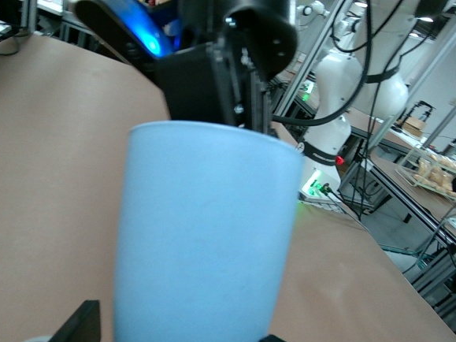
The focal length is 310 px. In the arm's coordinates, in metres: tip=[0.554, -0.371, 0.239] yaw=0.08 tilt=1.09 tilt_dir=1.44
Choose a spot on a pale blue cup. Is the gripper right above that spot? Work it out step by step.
Pale blue cup: pixel (204, 252)
Going straight down, the gripper lands at: (187, 308)
Error right in the picture ≈ -0.011 m, after correcting for the viewing angle (in raw pixels, the point is right of the landing spot)
Error up in the picture ≈ -0.011 m, after correcting for the viewing angle (in raw pixels, the point is above the landing spot)
Picture right, in the arm's axes = (cos(yaw), sin(yaw)) = (cos(0.08), sin(0.08)) = (0.997, 0.080)
Picture up, in the arm's axes = (-sin(yaw), cos(yaw)) = (-0.080, 0.997)
Move = error right × picture right + error up × picture up = -0.011 × (0.997, 0.080) + (-0.011) × (-0.080, 0.997) = (-0.010, -0.012) m
Target = tip + move = (0.554, -0.371) + (-0.010, -0.012) = (0.544, -0.383) m
Length of the move = √((-0.010)² + (-0.012)²) = 0.016 m
Lined up (within 0.02 m)? 0.016 < 0.02, so yes
